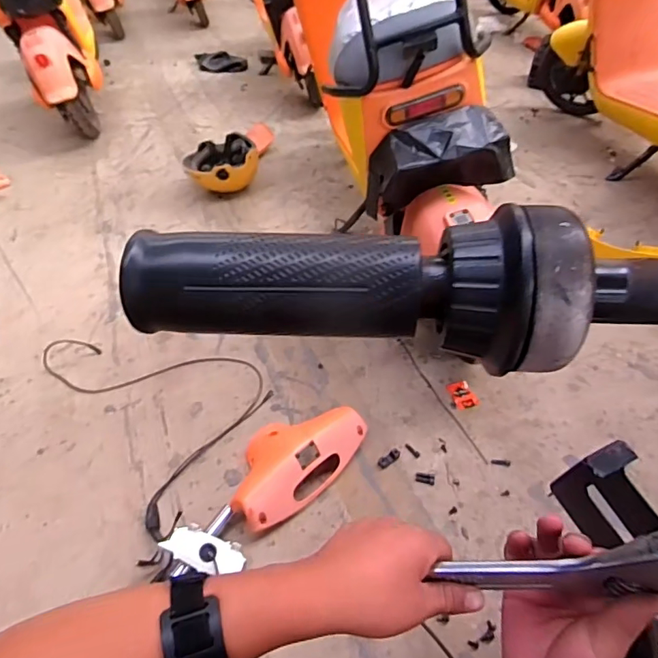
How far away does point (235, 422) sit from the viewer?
42.02 inches

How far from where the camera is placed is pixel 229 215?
1.716m

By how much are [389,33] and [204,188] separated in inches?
40.86

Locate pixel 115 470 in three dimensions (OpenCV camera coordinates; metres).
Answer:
(-0.424, 0.280, 0.974)

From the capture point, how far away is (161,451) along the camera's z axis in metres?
1.010

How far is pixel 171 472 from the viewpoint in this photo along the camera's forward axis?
0.974 metres

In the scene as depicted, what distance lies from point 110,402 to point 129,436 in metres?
0.115

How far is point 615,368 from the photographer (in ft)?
4.163

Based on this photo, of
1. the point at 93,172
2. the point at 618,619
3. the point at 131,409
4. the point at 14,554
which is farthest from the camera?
the point at 93,172

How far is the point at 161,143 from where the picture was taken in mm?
2127

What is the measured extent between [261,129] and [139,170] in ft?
1.769

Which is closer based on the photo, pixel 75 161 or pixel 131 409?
pixel 131 409

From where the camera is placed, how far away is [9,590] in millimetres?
815

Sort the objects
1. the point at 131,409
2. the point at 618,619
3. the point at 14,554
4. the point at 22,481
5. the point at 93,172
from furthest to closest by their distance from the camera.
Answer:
the point at 93,172 > the point at 131,409 > the point at 22,481 > the point at 14,554 > the point at 618,619

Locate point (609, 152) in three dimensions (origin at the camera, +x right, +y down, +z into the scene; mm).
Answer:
(1364, -854, 2382)

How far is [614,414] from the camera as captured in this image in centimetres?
116.6

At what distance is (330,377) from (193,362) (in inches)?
13.32

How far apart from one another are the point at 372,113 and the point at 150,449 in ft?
2.627

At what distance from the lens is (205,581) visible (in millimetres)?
329

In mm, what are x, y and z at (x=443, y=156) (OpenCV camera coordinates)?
(214, -322, 914)

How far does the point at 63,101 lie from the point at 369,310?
221.7 cm

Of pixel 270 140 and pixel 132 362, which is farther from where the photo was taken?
pixel 270 140

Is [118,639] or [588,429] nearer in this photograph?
[118,639]
